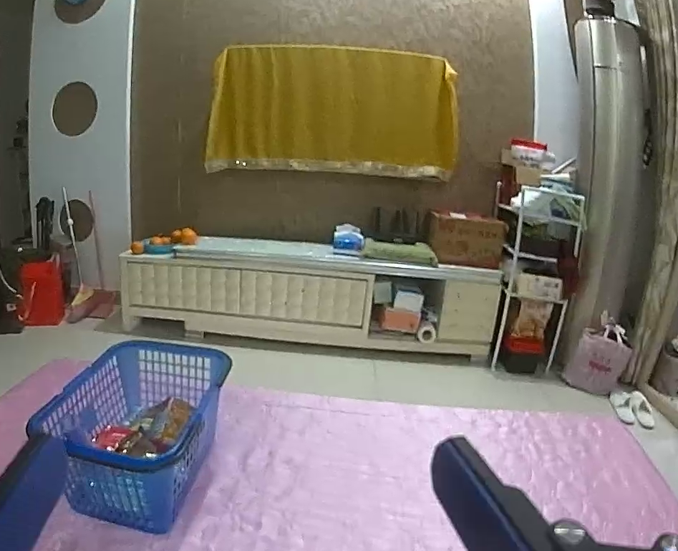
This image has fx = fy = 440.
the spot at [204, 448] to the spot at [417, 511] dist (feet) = 0.9
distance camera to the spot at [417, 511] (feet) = 1.5
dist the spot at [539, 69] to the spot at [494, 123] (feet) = 1.3
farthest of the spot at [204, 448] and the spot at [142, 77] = spot at [142, 77]
